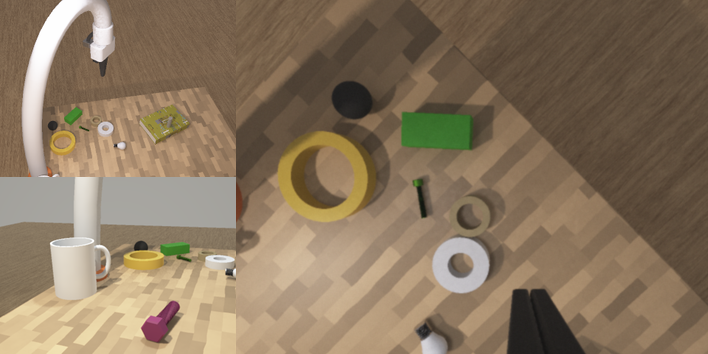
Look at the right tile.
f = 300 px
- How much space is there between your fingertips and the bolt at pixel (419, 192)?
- ~27.1 centimeters.
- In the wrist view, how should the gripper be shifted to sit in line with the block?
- 8.8 centimeters left and 10.1 centimeters up.
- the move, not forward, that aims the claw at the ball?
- 17.9 centimeters left and 13.3 centimeters up.
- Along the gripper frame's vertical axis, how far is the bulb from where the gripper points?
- 15.6 centimeters down.
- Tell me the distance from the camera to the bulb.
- ~37.1 centimeters.
